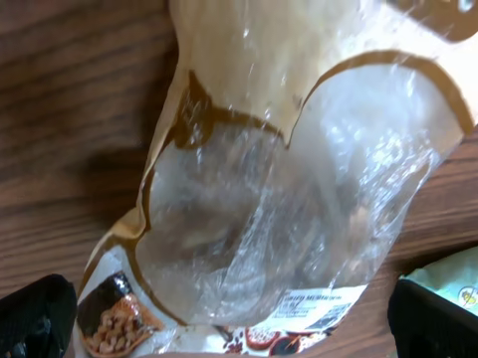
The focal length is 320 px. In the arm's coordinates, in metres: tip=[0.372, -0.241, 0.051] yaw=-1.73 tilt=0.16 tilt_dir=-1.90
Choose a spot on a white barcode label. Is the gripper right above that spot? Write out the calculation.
White barcode label: at (312, 300)
Where the gripper would land: (216, 251)
Error right in the image ~ 0.040 m
Error up in the image ~ -0.032 m
Image right, in the arm's axes = (cos(yaw), sin(yaw)) = (cos(-1.73), sin(-1.73)) = (-0.159, -0.987)
Image up, in the arm's axes = (-sin(yaw), cos(yaw)) = (0.987, -0.159)
Move = error right * image right + error up * image up = 0.040 * (-0.159, -0.987) + (-0.032) * (0.987, -0.159) = (-0.038, -0.034) m
New position = tip + move = (0.372, -0.241) + (-0.038, -0.034) = (0.334, -0.275) m
Distance to move = sqrt((-0.038)**2 + (-0.034)**2) = 0.051 m
Lined up (within 0.02 m)? 0.051 >= 0.02, so no
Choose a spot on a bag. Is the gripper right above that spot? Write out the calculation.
Bag: at (277, 200)
Where the gripper would land: (216, 251)
Error right in the image ~ 0.020 m
Error up in the image ~ 0.019 m
Image right, in the arm's axes = (cos(yaw), sin(yaw)) = (cos(-1.73), sin(-1.73)) = (-0.159, -0.987)
Image up, in the arm's axes = (-sin(yaw), cos(yaw)) = (0.987, -0.159)
Move = error right * image right + error up * image up = 0.020 * (-0.159, -0.987) + 0.019 * (0.987, -0.159) = (0.016, -0.023) m
New position = tip + move = (0.372, -0.241) + (0.016, -0.023) = (0.388, -0.264) m
Distance to move = sqrt(0.016**2 + (-0.023)**2) = 0.028 m
Lined up (within 0.02 m)? 0.028 >= 0.02, so no
